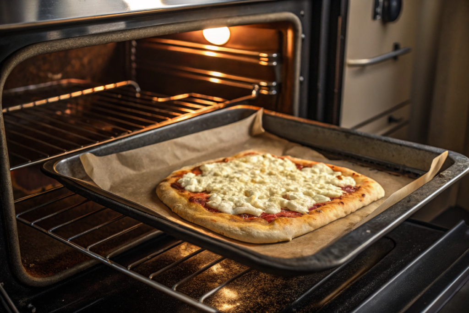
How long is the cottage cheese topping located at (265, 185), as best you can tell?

194 mm

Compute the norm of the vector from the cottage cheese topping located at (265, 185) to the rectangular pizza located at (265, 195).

28 mm

